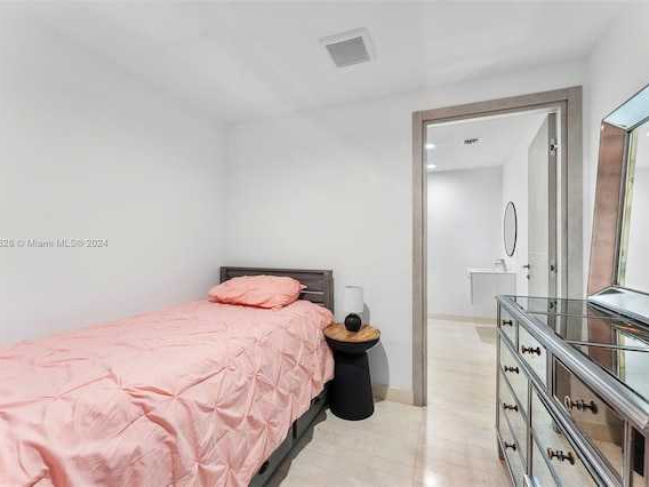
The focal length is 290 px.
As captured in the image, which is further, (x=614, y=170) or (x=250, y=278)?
(x=250, y=278)

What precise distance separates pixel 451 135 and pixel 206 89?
2.45 metres

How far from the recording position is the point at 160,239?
2323mm

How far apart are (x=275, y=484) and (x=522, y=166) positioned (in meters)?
3.80

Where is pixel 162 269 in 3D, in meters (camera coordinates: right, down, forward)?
(-1.29, 0.21, 2.34)

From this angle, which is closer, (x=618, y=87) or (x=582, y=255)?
(x=618, y=87)

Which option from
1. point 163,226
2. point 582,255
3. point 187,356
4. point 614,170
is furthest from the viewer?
point 163,226

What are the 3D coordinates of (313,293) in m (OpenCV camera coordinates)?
(-0.10, 0.44, 2.57)

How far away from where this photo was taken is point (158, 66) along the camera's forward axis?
2.05 meters

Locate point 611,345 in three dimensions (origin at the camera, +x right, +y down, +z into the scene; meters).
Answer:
(0.92, 0.33, 0.93)

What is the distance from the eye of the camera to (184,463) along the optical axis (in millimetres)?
967

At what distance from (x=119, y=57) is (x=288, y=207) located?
62.2 inches

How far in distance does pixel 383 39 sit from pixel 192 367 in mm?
2033

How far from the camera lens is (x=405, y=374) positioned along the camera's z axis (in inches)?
92.2

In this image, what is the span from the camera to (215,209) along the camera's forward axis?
287cm

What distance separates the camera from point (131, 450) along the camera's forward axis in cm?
85

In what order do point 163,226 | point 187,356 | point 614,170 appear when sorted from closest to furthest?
1. point 187,356
2. point 614,170
3. point 163,226

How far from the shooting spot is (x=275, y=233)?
2.81m

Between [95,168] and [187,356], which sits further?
[95,168]

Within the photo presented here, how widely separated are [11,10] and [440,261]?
497 cm

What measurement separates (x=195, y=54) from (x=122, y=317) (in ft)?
6.02

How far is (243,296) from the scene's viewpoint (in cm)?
231

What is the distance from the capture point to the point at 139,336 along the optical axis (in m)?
1.52
